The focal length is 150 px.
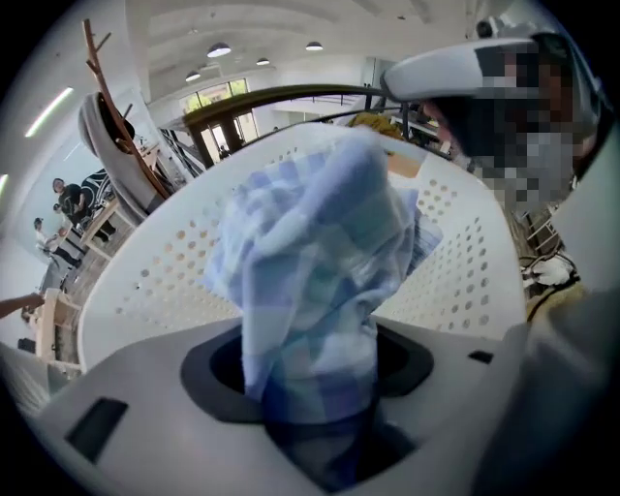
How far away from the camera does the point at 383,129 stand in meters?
0.538

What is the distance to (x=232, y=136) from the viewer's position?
0.518 m
